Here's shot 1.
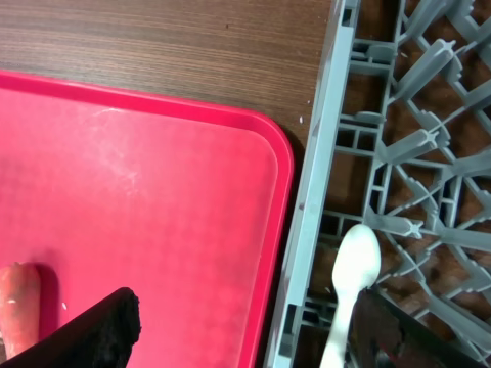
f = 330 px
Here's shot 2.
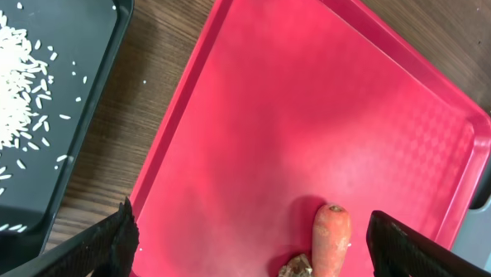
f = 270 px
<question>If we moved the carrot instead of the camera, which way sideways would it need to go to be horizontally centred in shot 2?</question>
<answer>left</answer>
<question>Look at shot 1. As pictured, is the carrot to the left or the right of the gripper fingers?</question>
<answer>left</answer>
